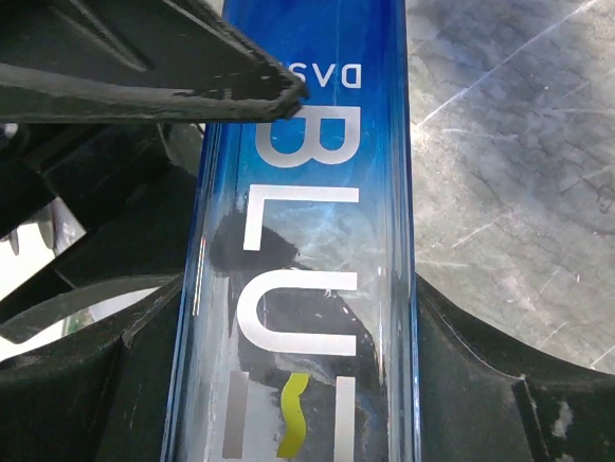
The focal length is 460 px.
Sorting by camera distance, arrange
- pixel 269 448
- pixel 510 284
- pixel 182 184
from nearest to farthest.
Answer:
pixel 269 448
pixel 182 184
pixel 510 284

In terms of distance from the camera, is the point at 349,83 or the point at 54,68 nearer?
the point at 54,68

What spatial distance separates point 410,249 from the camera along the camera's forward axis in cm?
11.4

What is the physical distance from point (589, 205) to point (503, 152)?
0.170 feet

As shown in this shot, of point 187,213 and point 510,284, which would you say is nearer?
point 187,213

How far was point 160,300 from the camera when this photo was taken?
0.113m

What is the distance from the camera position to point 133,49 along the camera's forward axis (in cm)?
10.7

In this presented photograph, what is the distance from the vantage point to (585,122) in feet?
0.716

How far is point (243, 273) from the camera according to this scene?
0.115m

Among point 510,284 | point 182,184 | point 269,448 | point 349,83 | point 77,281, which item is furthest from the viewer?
point 510,284

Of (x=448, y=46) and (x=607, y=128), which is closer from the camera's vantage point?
(x=607, y=128)

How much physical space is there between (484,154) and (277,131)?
171mm

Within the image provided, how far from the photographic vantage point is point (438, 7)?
10.43 inches

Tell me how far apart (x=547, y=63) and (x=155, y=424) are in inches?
9.30

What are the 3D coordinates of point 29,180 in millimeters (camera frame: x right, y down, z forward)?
(-107, -19, 178)

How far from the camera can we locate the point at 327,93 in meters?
0.129

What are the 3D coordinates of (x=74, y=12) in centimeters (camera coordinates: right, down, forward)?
(-5.5, -5.2, 10.8)

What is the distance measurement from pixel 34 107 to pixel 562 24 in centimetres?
23.2

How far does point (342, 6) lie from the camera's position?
139 mm

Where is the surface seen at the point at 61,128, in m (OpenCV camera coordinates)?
(-0.093, -0.039, 0.174)

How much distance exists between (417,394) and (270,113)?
73 millimetres

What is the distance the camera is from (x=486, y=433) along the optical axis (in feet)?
0.226

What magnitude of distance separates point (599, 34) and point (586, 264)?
0.111 metres
